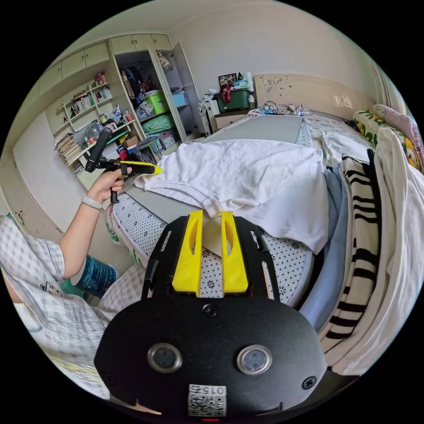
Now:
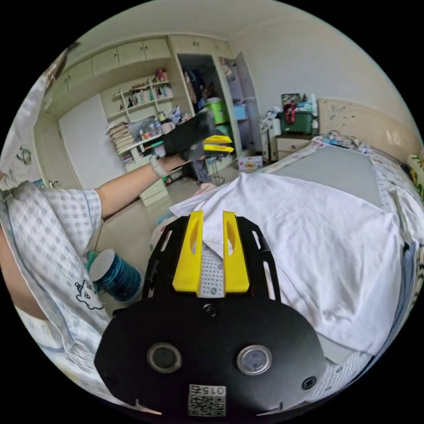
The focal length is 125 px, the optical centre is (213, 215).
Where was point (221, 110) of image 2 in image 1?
[160, 100]
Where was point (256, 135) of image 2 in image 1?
[197, 119]
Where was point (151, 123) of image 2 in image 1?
[94, 127]
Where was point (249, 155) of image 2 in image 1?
[194, 138]
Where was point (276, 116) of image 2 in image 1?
[213, 98]
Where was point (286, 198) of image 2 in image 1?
[188, 161]
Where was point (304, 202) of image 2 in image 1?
[200, 159]
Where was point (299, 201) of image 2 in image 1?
[196, 159]
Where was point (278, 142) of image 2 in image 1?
[217, 121]
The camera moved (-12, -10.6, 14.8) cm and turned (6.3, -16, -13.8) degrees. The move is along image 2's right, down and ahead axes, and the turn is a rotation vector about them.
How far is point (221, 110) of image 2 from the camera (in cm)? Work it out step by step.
Match in image 1: (160, 100)
Lens distortion: too large to triangulate
Depth ≈ 189.0 cm
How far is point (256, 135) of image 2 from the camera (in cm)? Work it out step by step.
Match in image 1: (197, 119)
Lens distortion: too large to triangulate
Depth ≈ 235.3 cm
